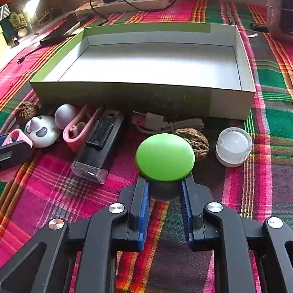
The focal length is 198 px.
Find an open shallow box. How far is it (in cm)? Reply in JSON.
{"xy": [132, 97], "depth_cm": 18.0}
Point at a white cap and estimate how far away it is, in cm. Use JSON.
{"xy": [234, 146], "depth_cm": 13.9}
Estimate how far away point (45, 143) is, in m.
0.165
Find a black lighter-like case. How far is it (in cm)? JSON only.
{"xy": [100, 146], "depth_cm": 14.4}
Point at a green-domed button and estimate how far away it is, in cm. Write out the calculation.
Location: (164, 157)
Edge pixels: (135, 157), (194, 157)
Size in pixels = 194 - 135 = 59 px
Real size ≈ 3.3 cm
Depth = focal length × real size / size in pixels = 198 × 3.3 / 59 = 11.1 cm
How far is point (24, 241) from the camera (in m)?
0.110
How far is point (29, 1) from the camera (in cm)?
41.1
